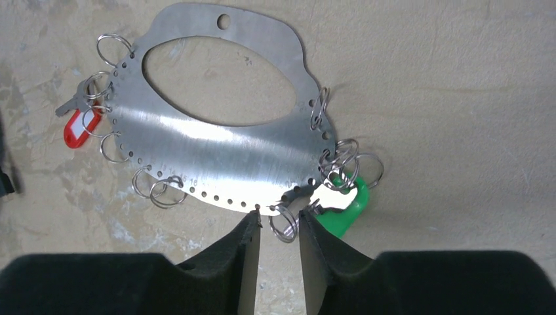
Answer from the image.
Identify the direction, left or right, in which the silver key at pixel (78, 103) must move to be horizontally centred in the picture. Right.
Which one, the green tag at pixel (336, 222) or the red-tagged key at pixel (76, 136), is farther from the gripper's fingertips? The red-tagged key.
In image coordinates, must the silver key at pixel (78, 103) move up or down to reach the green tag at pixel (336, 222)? Down.
